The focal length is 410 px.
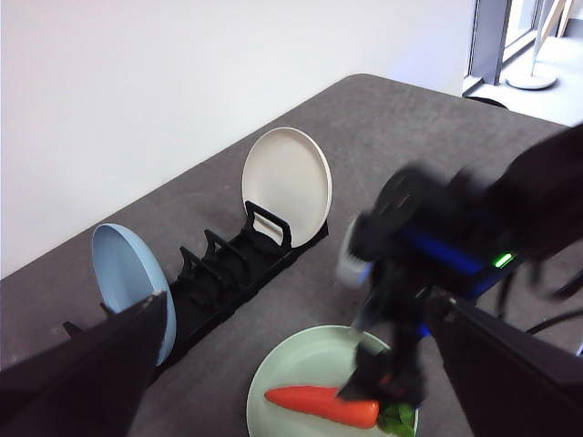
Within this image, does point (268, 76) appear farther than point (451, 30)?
No

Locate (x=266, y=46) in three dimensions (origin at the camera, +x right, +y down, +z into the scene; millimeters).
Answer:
(-75, -405, 974)

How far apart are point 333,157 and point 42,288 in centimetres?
61.7

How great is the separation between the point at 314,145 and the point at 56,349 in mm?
580

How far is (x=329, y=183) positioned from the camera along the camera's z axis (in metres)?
0.632

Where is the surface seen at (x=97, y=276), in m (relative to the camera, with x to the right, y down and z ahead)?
(-0.293, 0.084, 0.608)

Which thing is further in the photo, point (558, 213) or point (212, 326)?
point (212, 326)

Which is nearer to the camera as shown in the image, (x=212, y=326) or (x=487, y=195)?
(x=487, y=195)

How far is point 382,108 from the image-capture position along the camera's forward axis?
1.040 m

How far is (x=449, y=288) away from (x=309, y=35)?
90.7cm

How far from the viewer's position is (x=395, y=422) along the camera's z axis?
458mm

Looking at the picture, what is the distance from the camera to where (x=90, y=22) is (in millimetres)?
697

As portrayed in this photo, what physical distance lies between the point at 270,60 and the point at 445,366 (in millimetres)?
981

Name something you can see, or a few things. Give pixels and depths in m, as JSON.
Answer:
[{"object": "carrot", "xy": [318, 406], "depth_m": 0.489}, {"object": "plate", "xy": [292, 365], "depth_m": 0.549}, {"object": "rack", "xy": [236, 264], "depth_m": 0.688}]

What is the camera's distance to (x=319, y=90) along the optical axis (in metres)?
1.165

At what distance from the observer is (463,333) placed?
0.359 ft

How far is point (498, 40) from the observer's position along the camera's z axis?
98.93 inches

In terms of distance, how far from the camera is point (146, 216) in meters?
0.852
